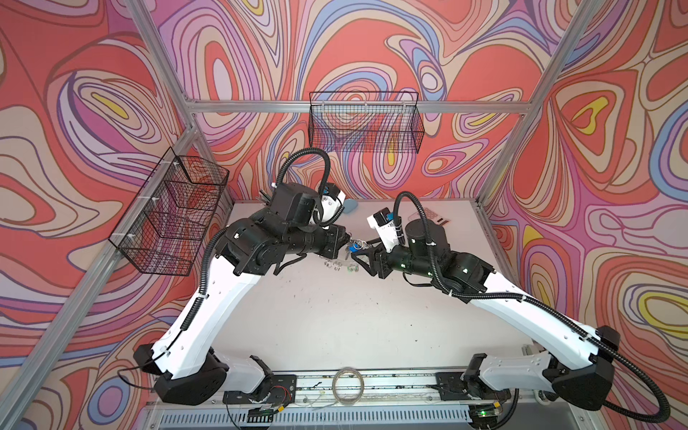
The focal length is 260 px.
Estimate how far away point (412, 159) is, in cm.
113.3
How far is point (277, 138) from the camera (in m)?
1.043
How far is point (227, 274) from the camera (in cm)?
38.0
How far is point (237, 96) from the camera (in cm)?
91.5
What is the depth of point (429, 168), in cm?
116.6
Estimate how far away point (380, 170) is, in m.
1.175
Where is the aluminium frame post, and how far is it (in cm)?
(190, 102), 89.5 cm
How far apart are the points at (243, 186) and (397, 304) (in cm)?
84.7
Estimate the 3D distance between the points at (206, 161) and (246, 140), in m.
0.243
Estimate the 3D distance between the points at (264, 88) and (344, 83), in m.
0.275
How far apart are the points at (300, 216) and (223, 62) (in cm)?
72.0
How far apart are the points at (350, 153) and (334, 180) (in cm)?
14.9
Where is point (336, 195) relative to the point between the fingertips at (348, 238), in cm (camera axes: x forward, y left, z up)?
-6.9, 2.7, 9.1
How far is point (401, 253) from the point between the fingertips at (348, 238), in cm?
12.7
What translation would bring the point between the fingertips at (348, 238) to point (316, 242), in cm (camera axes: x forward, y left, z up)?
-11.5, 6.2, -0.3
